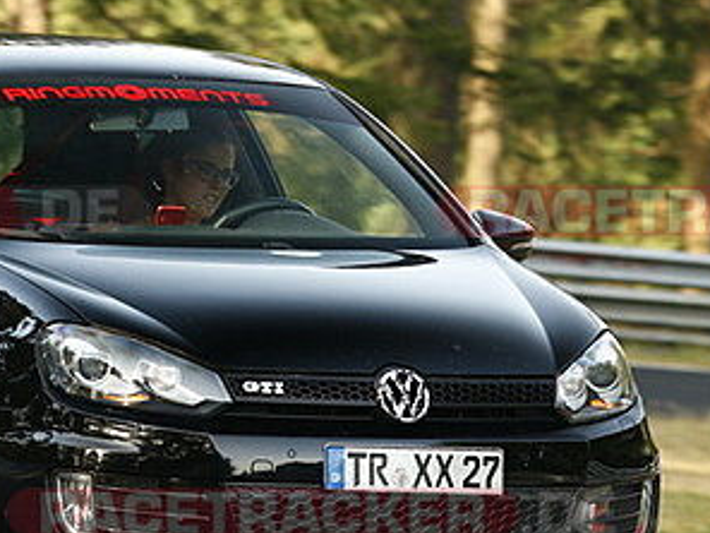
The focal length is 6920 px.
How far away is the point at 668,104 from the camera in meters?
62.7

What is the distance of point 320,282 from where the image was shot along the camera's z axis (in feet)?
60.0

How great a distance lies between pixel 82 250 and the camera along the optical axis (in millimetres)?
18481

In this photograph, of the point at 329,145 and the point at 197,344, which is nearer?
the point at 197,344

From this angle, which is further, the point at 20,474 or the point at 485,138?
the point at 485,138

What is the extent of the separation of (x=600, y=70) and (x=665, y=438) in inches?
960

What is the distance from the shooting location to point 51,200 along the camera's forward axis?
62.8 feet

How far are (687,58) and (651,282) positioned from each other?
11523 mm

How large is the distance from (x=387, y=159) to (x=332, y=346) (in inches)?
132

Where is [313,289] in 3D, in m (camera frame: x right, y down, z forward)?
(-0.11, 0.06, 18.12)

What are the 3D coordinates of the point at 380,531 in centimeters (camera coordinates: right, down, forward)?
(6, 67, 1756)

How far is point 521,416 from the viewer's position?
1791 cm

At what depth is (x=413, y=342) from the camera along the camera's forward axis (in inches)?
699

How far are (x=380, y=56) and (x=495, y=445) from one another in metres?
45.6

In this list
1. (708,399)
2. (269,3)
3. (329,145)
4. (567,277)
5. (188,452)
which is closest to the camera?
(188,452)

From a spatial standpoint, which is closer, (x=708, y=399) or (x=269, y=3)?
(x=708, y=399)

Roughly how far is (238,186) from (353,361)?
2427 millimetres

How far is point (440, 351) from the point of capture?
58.3 feet

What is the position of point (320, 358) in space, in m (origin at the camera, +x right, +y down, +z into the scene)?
(-0.09, 0.23, 17.50)

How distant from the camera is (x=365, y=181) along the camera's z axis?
67.7 ft

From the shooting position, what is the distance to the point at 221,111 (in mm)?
20311

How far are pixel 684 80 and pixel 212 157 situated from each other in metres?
43.0

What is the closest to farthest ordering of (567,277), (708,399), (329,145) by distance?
(329,145) < (708,399) < (567,277)
